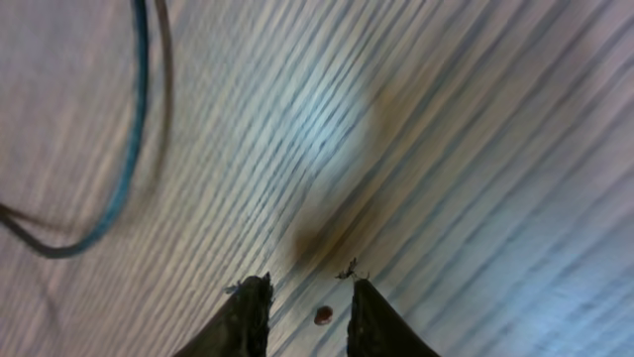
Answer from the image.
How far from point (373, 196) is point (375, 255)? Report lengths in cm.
2.2 cm
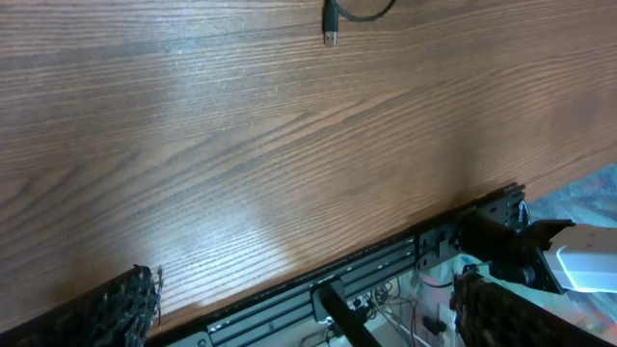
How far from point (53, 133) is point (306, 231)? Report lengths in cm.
27.1 cm
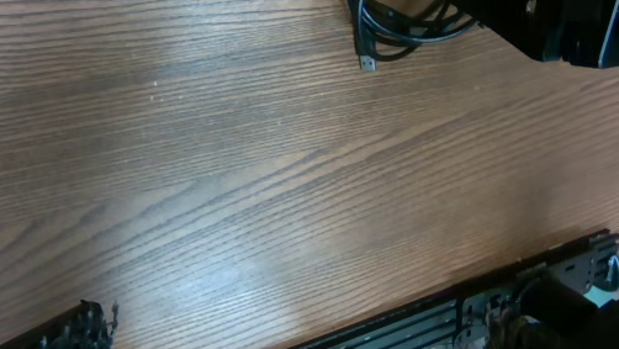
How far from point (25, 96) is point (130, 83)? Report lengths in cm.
6.6 cm
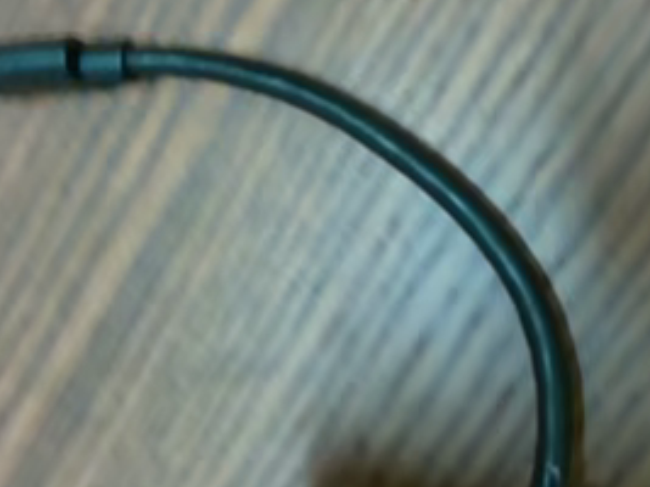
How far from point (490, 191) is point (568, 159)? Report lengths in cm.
1.1 cm
